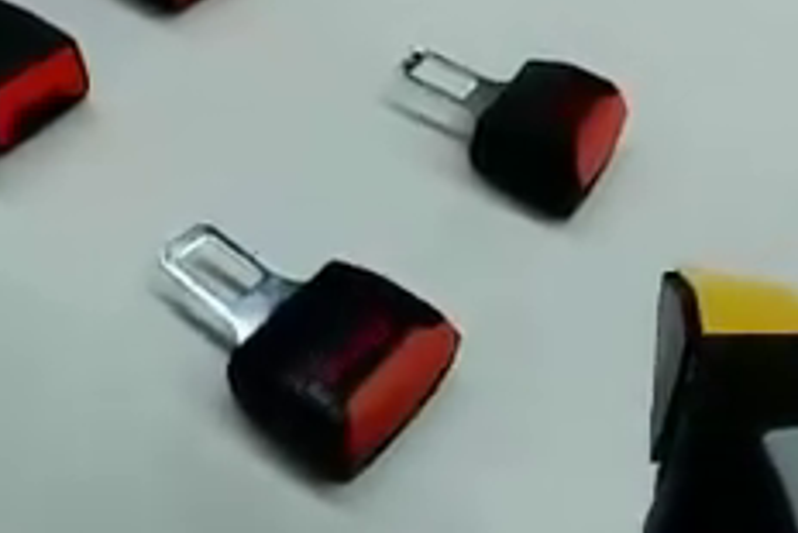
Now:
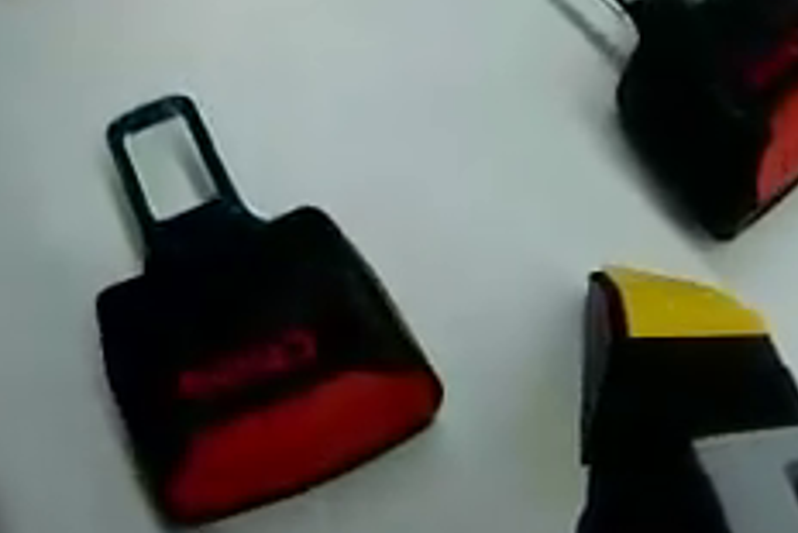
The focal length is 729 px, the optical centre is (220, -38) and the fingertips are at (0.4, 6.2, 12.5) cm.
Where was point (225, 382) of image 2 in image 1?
[346, 364]
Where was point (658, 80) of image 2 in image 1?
[494, 140]
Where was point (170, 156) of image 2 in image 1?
[214, 264]
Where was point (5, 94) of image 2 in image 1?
[38, 267]
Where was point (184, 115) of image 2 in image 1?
[210, 234]
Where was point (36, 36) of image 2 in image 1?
[37, 218]
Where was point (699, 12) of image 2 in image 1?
[508, 91]
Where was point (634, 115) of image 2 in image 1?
[485, 164]
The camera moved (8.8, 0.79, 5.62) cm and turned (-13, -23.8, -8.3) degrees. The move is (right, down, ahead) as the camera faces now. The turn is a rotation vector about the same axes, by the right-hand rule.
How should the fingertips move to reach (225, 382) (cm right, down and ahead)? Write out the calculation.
In image 1: (346, 364)
Lens distortion: large, but it has little effect on this depth
Corrected for the turn = (346, 364) rotated by (13, 23.8, 8.3) degrees = (615, 247)
Parallax in x = 615 - 225 = 390 px
Pixels from centre = 615 - 220 = 395 px
Depth = (focal length * move right - pixels from centre * move ahead) / parallax = (729 * 8.8 - 395 * 5.62) / 390 = (6415.2 - 2219.9) / 390 = 4195.3 / 390 = 10.8 cm
Right of the camera: about 0.1 cm
Down from the camera: about 7.1 cm
From the fingertips = (right, down, depth) - fingertips = (0.1, 7.1, 10.8) - (0.4, 6.2, 12.5) = (-0.3, 0.9, -1.7) cm
If I closed now, would that point be between the fingertips? yes
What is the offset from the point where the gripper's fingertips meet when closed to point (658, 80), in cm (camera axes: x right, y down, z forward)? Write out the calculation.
In image 1: (494, 140)
Lens distortion: too large to triangulate
Depth by eye: about 13.6 cm
Right of the camera: about 9.5 cm
Down from the camera: about 2.6 cm
From the fingertips = (right, down, depth) - fingertips = (9.5, 2.6, 13.6) - (0.4, 6.2, 12.5) = (9.1, -3.6, 1.1) cm
If I closed now, would that point be between the fingertips? no
